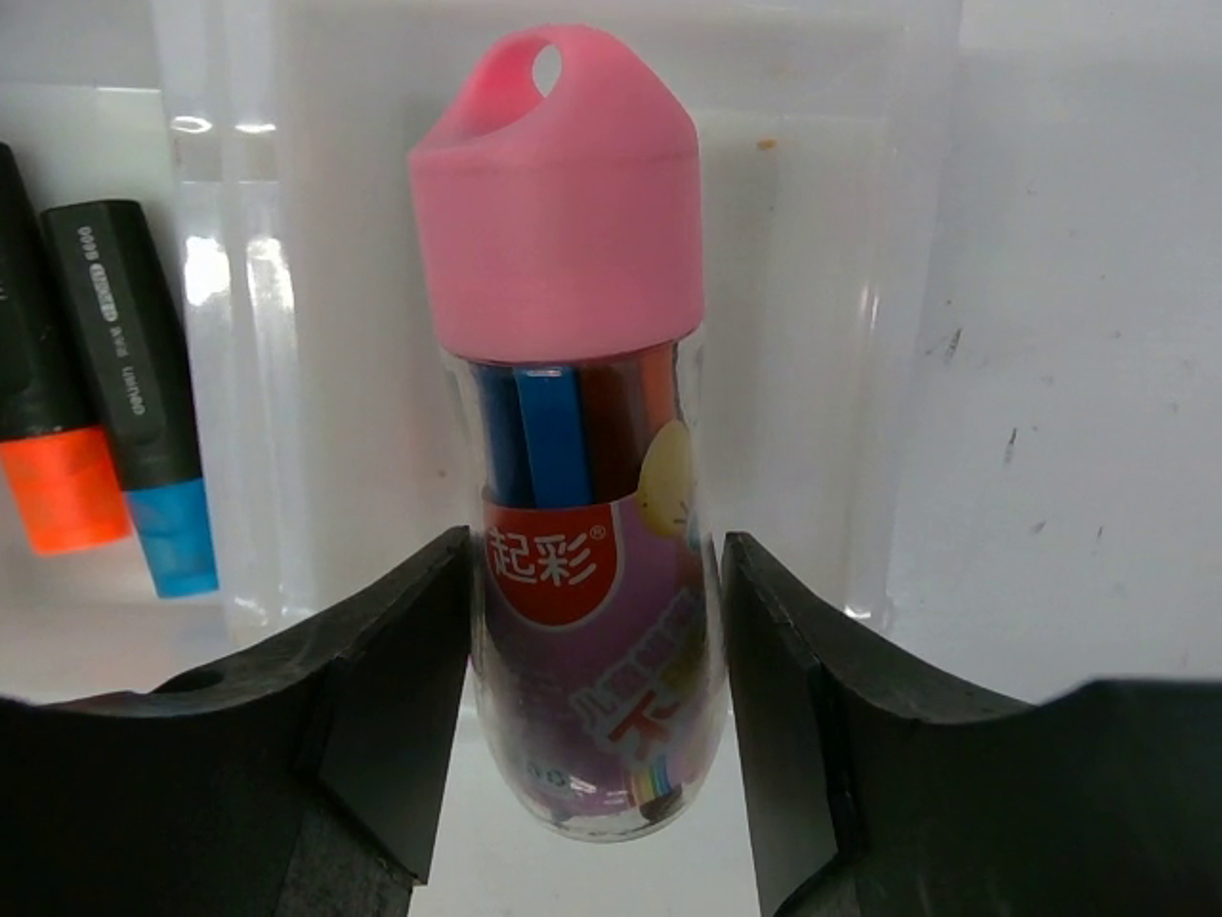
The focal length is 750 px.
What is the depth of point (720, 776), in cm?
24.9
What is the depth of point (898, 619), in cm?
23.8
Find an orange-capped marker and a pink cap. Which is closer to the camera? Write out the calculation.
Orange-capped marker: pixel (48, 449), depth: about 19.2 cm
Pink cap: pixel (562, 249), depth: about 10.9 cm
Comparison: 10.9 < 19.2
Closer to the camera: pink cap
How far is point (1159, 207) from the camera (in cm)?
21.0
